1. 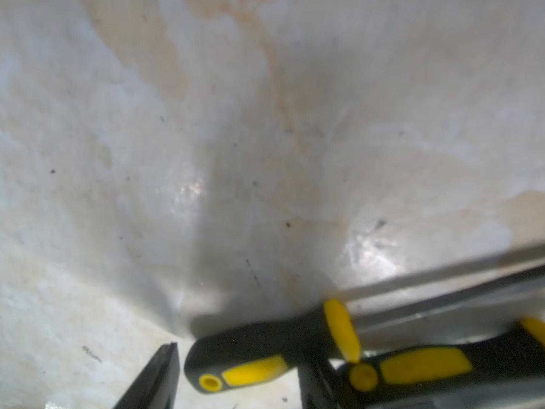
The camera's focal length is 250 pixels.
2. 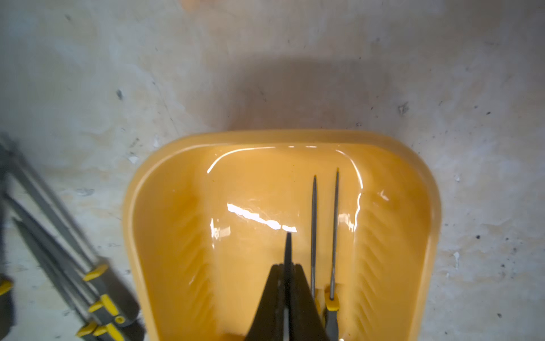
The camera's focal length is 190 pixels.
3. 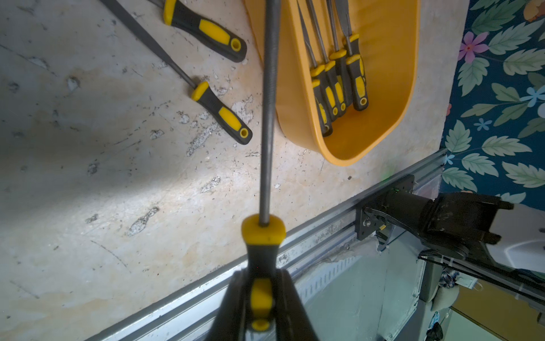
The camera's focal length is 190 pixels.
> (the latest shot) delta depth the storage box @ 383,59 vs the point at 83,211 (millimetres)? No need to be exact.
Something like 87 mm.
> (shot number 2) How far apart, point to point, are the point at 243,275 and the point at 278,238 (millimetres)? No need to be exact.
Roughly 50 mm.
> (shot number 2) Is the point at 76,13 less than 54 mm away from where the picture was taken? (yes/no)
no
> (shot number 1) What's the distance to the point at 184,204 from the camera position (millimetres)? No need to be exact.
Estimated at 73 mm.
